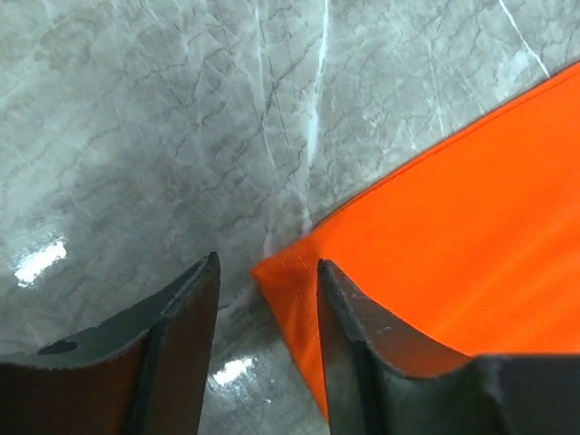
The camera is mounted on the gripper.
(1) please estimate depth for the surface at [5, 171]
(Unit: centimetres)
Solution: approximately 13.5 centimetres
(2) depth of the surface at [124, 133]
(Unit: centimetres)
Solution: approximately 14.6 centimetres
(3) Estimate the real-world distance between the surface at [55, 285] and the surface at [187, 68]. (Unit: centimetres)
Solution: approximately 8.3 centimetres
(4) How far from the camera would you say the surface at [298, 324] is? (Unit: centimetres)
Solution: approximately 16.6 centimetres
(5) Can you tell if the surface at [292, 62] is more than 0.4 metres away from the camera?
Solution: nope
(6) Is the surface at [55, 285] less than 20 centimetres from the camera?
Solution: yep
